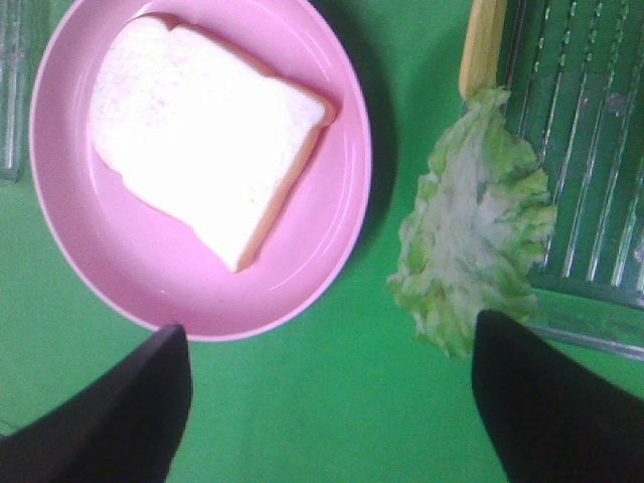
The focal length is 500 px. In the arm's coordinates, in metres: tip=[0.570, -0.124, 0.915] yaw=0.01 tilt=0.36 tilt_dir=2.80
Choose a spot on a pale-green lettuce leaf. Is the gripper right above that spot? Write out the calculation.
Pale-green lettuce leaf: pixel (473, 252)
Going straight down, the gripper lands at: (416, 211)
Error right in the image ≈ 0.031 m
Error up in the image ≈ -0.006 m
Image right, in the arm's axes = (cos(yaw), sin(yaw)) = (cos(0.01), sin(0.01)) = (1.000, 0.010)
Image up, in the arm's axes = (-sin(yaw), cos(yaw)) = (-0.010, 1.000)
Move = error right × image right + error up × image up = 0.031 × (1.000, 0.010) + (-0.006) × (-0.010, 1.000) = (0.031, -0.006) m
Goal = tip + move = (0.570, -0.124) + (0.031, -0.006) = (0.601, -0.130) m
Length of the move = √(0.031² + (-0.006)²) = 0.032 m
Lined up (within 0.02 m)? 0.032 ≥ 0.02, so no
